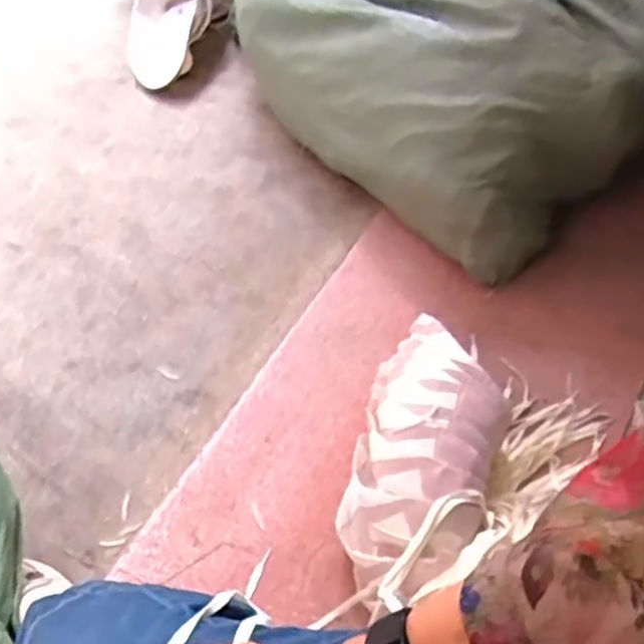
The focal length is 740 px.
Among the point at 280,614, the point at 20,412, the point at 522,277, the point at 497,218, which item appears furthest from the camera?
the point at 522,277

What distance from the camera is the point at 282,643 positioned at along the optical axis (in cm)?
46.1

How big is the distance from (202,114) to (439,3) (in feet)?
1.719

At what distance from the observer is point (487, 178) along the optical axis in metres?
1.126

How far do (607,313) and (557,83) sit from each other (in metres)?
0.410

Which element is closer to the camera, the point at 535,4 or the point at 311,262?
the point at 535,4

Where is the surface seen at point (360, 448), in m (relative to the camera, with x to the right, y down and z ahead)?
(0.050, 0.164, 0.948)

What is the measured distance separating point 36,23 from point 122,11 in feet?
0.604

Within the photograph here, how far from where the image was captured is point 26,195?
130.2 cm

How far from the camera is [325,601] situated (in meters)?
0.900

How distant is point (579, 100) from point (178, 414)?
716 millimetres

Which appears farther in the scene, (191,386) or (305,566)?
(191,386)

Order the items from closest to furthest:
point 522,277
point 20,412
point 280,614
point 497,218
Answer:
point 280,614 < point 20,412 < point 497,218 < point 522,277

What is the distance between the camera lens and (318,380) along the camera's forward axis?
1089 millimetres

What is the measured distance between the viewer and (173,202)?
130.6cm

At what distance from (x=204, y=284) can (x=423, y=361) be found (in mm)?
414

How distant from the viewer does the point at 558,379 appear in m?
1.134

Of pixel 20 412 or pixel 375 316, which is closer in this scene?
pixel 20 412

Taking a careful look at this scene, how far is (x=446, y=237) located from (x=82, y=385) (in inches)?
23.43

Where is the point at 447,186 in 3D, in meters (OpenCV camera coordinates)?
(0.192, -0.204, 1.164)

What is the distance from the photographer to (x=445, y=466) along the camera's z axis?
33.50 inches

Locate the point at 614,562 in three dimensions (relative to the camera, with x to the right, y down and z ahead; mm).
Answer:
(124, 102, 307)

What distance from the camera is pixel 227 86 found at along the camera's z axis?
1559 mm
